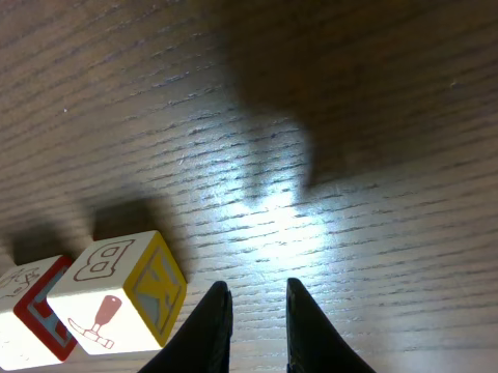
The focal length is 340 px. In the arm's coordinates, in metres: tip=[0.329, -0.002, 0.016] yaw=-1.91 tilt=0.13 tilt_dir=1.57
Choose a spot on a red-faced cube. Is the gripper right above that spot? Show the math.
Red-faced cube: pixel (10, 324)
Going straight down, the gripper lands at: (261, 246)
Error right in the picture ~ -0.084 m
Error up in the picture ~ -0.021 m
Picture right, in the arm's axes = (cos(yaw), sin(yaw)) = (cos(-1.91), sin(-1.91)) = (-0.333, -0.943)
Picture up, in the arm's axes = (-sin(yaw), cos(yaw)) = (0.943, -0.333)
Move = error right * picture right + error up * picture up = -0.084 * (-0.333, -0.943) + (-0.021) * (0.943, -0.333) = (0.008, 0.086) m
Target = tip + move = (0.329, -0.002) + (0.008, 0.086) = (0.337, 0.084) m
Distance to move = sqrt(0.008**2 + 0.086**2) = 0.086 m
Lined up (within 0.02 m)? 0.086 >= 0.02, so no
